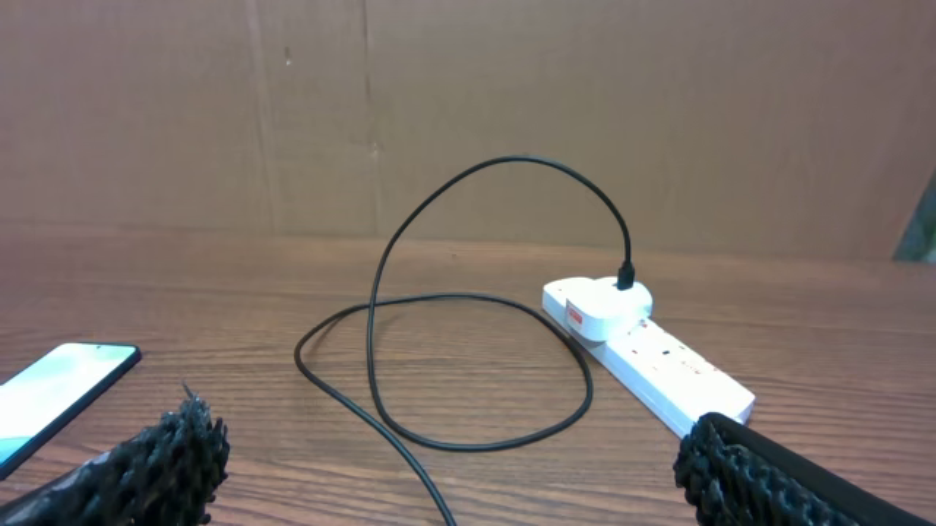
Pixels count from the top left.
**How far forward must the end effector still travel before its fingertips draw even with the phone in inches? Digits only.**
8.5

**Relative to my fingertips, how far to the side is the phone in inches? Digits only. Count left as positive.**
+12.3

